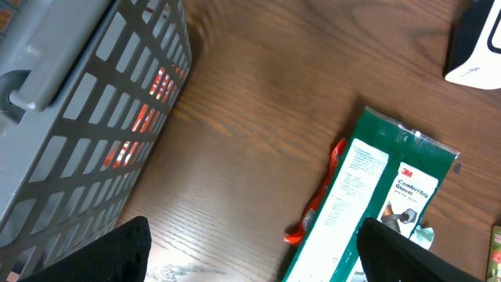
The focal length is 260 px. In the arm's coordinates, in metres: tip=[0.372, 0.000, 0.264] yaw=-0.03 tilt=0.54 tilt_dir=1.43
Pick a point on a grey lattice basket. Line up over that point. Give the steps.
Grey lattice basket: pixel (77, 146)
Spot straight below the gripper: (238, 180)
Gap right in the picture ~ -0.101 m
Gap up in the picture ~ 0.034 m
Picture right, in the arm's axes = (cos(yaw), sin(yaw)) = (cos(-0.03), sin(-0.03)) = (1.000, -0.030)
Picture up, in the arm's axes = (-sin(yaw), cos(yaw)) = (0.030, 1.000)
Move = gap right * picture right + gap up * picture up = -0.101 * (1.000, -0.030) + 0.034 * (0.030, 1.000) = (-0.100, 0.037) m
New position = tip + move = (0.372, 0.000) + (-0.100, 0.037) = (0.272, 0.037) m
Length of the move = sqrt((-0.100)**2 + 0.037**2) = 0.107 m
Already lined up (within 0.02 m)? 0.107 >= 0.02, so no
